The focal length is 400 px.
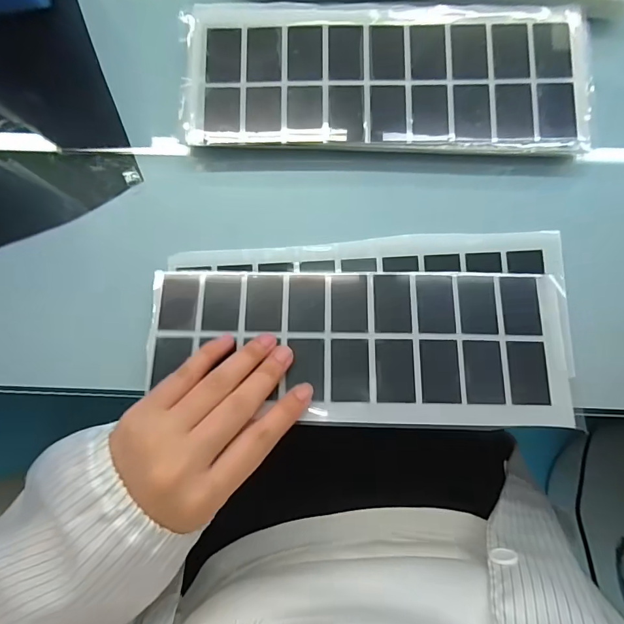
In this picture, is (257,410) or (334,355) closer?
(257,410)

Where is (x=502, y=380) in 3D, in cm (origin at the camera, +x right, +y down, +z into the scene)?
(12.3, 4.4, 25.7)

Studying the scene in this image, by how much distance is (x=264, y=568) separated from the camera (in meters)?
0.292

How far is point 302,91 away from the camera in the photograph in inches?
10.96

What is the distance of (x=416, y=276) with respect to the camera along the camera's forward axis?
27.4cm

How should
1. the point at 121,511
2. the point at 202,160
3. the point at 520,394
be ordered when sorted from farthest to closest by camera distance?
1. the point at 202,160
2. the point at 520,394
3. the point at 121,511

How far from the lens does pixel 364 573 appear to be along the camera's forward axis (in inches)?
10.93

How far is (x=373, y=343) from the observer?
0.866 feet

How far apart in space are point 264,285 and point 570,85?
25.4 cm

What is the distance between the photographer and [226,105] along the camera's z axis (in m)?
0.280

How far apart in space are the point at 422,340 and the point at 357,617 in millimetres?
165

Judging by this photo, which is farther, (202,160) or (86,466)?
(202,160)

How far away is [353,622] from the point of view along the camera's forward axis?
227mm

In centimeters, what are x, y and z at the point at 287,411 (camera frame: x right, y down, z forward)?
(-1.4, 5.8, 23.6)

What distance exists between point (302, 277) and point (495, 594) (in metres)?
0.222

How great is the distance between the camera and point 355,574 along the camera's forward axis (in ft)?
0.914

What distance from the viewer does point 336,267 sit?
0.918 feet

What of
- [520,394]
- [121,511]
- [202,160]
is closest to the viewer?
[121,511]

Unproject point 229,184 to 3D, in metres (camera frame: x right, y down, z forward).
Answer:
(-0.062, -0.095, 0.299)

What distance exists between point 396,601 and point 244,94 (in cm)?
34.2

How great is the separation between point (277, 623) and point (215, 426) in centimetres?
11.5

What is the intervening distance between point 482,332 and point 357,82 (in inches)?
7.57
